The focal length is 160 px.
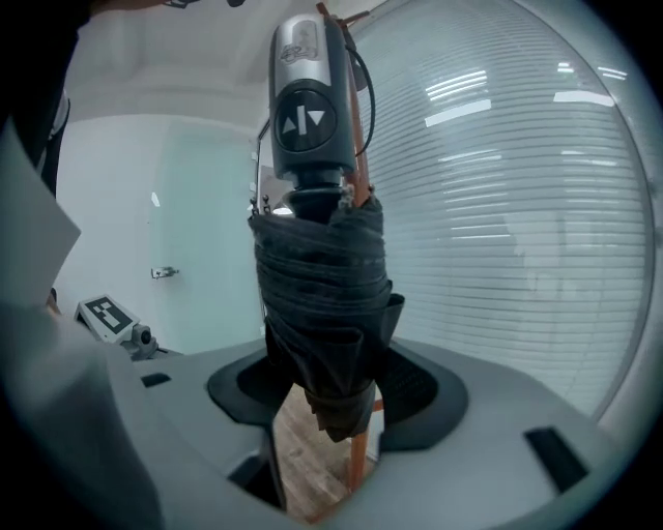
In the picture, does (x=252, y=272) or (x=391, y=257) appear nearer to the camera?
(x=391, y=257)

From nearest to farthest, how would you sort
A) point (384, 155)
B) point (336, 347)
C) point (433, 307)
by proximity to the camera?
1. point (336, 347)
2. point (433, 307)
3. point (384, 155)

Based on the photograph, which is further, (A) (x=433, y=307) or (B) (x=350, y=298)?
(A) (x=433, y=307)

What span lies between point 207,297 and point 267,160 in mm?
1415

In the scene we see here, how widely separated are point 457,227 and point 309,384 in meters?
0.360

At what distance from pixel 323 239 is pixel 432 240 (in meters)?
0.340

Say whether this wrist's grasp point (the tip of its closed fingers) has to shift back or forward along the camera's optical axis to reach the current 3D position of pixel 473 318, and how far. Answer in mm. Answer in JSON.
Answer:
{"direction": "forward", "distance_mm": 140}

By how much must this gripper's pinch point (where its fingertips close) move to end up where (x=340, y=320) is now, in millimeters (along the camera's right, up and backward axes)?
(10, 27, 39)

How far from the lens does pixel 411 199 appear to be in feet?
1.119

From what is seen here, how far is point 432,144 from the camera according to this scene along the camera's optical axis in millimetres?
276

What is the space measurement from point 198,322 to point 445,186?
162.3 centimetres

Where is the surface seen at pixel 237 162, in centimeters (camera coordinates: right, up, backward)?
(-87.7, 93.3, -116.5)

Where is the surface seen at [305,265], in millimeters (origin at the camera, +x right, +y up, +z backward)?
(-12, -1, -65)

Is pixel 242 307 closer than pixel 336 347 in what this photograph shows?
No

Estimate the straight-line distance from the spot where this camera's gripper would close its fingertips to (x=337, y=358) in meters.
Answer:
0.040

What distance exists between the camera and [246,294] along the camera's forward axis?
4.064 feet

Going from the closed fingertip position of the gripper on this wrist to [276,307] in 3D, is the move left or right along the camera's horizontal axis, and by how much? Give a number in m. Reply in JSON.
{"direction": "left", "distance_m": 0.020}

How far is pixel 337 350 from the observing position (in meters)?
0.067

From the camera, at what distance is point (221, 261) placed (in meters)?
1.116

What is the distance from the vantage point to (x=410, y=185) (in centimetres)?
33.8

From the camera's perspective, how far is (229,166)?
3.673 feet

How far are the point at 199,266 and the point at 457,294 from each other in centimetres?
149.6

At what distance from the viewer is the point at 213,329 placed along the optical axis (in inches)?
41.27

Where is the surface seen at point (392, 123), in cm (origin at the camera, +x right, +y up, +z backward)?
(16.8, 39.7, -34.2)

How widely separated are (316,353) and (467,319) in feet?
1.157

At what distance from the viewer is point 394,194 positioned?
374 millimetres

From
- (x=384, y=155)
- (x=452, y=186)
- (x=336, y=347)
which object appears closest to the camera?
(x=336, y=347)
